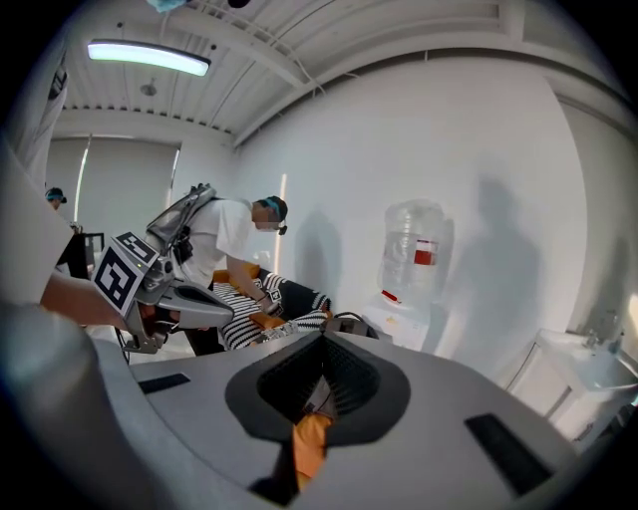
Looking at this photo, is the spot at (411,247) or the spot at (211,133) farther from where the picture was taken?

The spot at (211,133)

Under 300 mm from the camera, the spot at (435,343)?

Nope

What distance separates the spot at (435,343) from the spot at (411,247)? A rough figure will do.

622 mm

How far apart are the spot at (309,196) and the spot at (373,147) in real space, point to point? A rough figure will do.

629 mm

